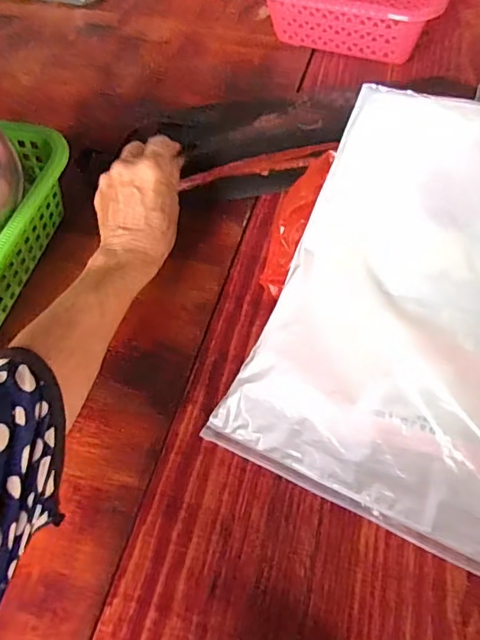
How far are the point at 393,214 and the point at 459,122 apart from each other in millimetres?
88

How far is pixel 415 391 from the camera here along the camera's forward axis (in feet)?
1.122

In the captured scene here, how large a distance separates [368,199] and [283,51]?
326 millimetres

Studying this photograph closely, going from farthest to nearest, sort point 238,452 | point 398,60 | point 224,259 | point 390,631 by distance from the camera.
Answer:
point 398,60, point 224,259, point 238,452, point 390,631

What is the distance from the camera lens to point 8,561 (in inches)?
9.99

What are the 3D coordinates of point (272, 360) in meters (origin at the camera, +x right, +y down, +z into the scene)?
(0.023, 0.028, 0.363)

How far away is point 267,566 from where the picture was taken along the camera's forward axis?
0.330 metres

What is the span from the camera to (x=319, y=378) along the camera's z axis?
356 mm

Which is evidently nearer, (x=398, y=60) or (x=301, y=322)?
(x=301, y=322)

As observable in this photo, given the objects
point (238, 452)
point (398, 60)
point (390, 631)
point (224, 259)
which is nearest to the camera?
point (390, 631)

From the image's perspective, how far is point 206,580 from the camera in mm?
329

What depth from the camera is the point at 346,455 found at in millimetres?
347

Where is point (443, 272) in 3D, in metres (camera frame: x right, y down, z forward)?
(0.143, -0.034, 0.351)

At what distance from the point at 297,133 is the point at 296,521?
0.316 meters

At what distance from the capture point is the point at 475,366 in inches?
13.09

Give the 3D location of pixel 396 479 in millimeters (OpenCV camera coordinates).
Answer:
(101, 102, 337)

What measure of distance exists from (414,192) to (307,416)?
0.185 meters

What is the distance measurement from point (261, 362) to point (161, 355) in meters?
0.087

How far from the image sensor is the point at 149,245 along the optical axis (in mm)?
387

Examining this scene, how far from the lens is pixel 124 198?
38.6 centimetres

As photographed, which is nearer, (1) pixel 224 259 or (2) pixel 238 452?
(2) pixel 238 452

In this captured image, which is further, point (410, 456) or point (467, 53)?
point (467, 53)

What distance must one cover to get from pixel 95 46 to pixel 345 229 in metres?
0.483
